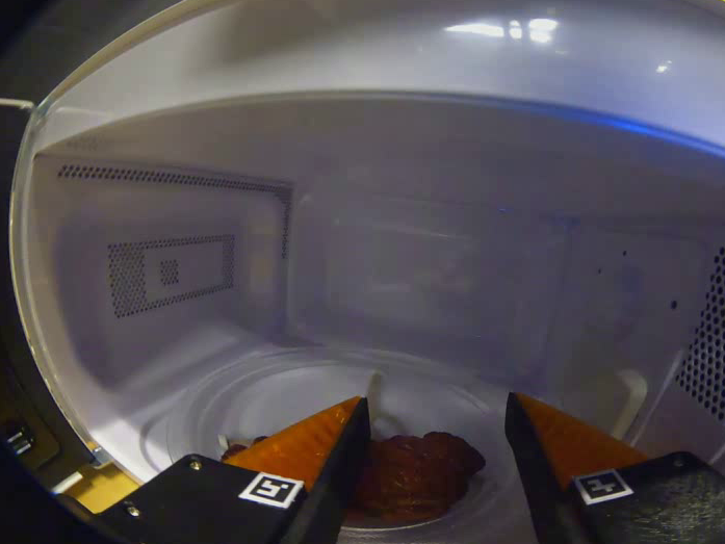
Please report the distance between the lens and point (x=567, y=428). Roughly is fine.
About 91 mm.
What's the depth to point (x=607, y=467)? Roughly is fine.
About 61 mm.
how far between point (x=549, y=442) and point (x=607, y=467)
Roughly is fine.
About 25 mm.
